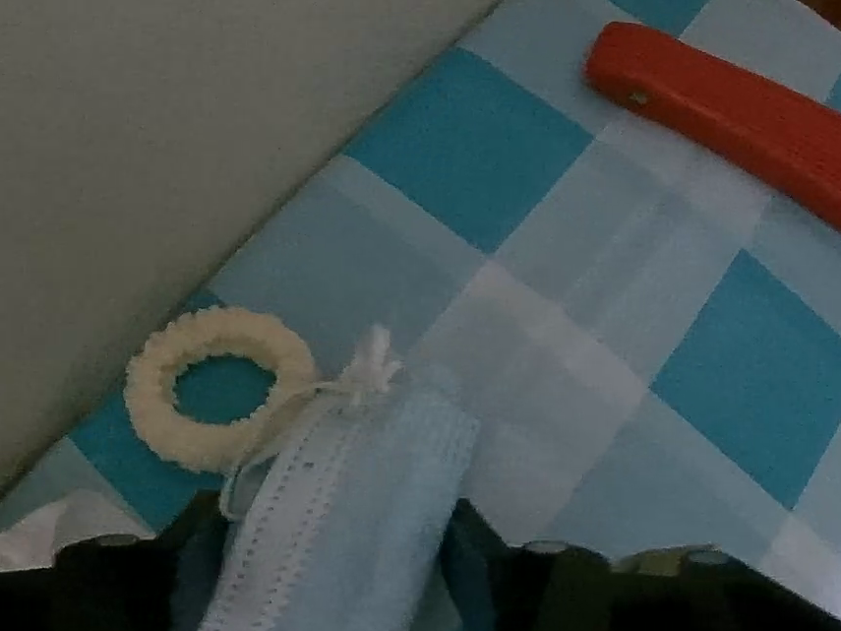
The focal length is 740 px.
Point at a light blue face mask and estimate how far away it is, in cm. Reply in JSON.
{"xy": [330, 562], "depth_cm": 13.4}
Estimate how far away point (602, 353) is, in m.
0.184
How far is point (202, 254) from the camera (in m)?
0.188
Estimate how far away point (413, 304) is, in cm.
19.1
